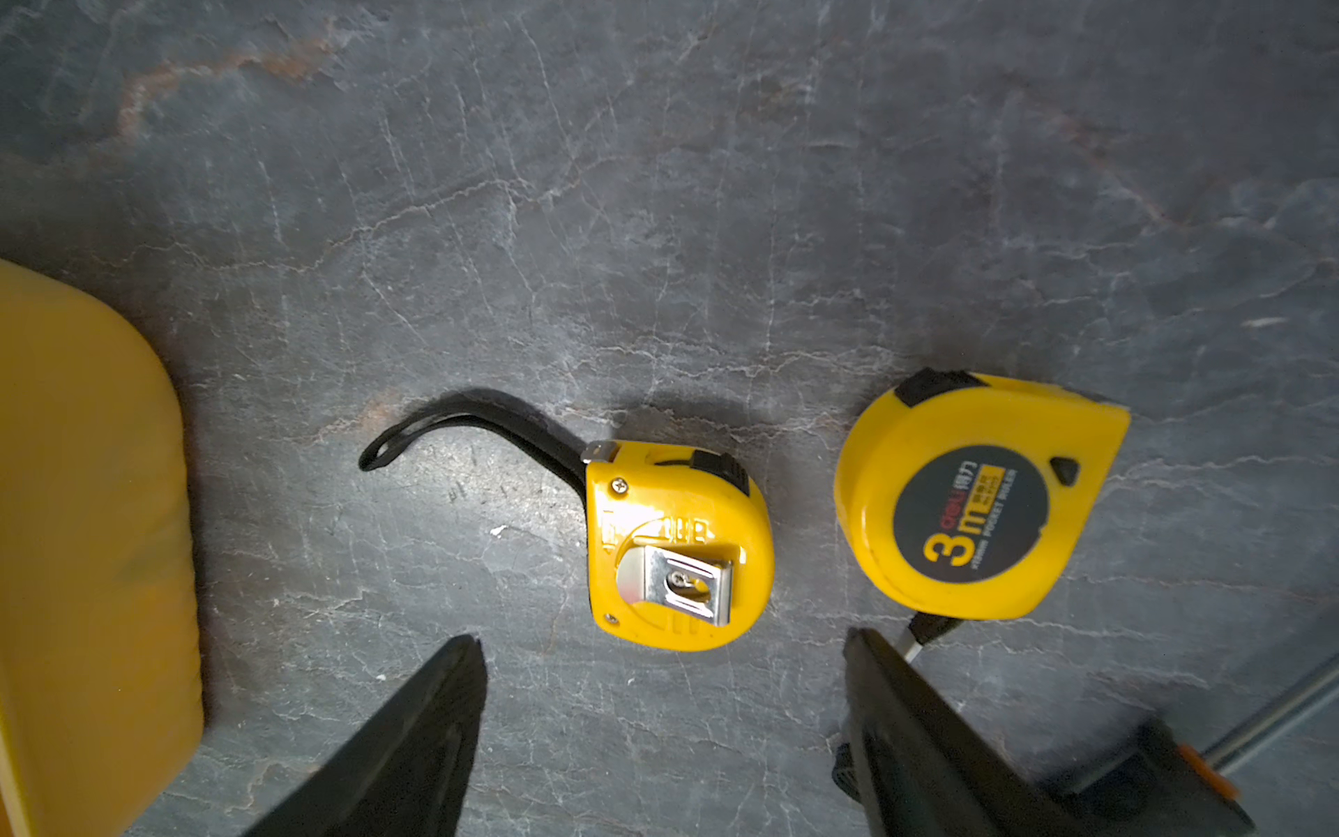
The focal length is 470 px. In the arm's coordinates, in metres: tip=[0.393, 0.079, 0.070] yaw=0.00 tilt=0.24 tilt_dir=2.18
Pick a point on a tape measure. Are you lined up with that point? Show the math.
Tape measure: pixel (973, 463)
Spot straight below the gripper: (682, 565)
Gap right in the image ~ 0.069 m
Gap up in the image ~ 0.033 m
Image right, in the arm's axes = (cos(yaw), sin(yaw)) = (cos(0.00), sin(0.00)) = (1.000, 0.000)
Image up, in the arm's axes = (-sin(yaw), cos(yaw)) = (0.000, 1.000)
Move = gap right * image right + gap up * image up = 0.069 * (1.000, 0.000) + 0.033 * (0.000, 1.000) = (0.069, 0.033) m
Goal = tip + move = (0.393, 0.079) + (0.069, 0.033) = (0.462, 0.112) m
Length of the move = sqrt(0.069**2 + 0.033**2) = 0.076 m
Lined up (within 0.02 m)? 0.076 >= 0.02, so no
